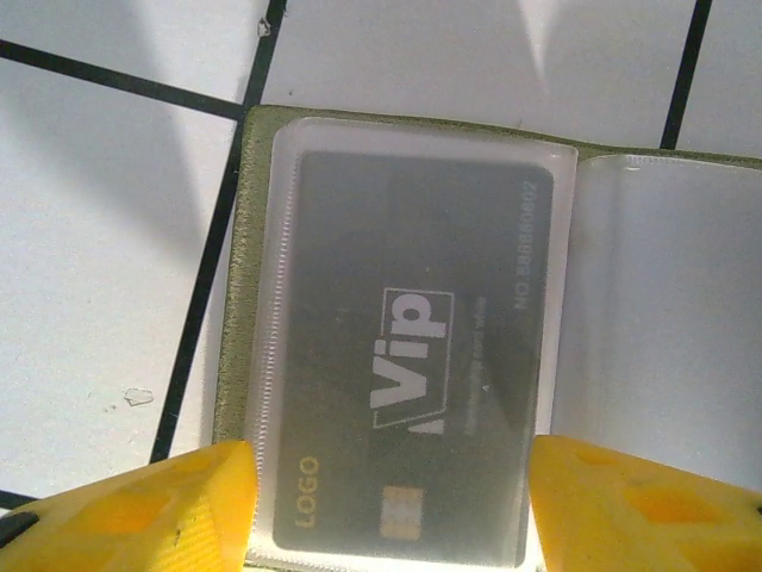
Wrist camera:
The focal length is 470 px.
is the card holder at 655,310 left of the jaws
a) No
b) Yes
a
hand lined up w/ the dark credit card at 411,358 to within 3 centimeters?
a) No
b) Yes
b
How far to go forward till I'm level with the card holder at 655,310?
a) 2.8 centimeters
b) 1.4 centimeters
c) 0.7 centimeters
a
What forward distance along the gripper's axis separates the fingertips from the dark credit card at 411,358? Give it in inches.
0.6 inches
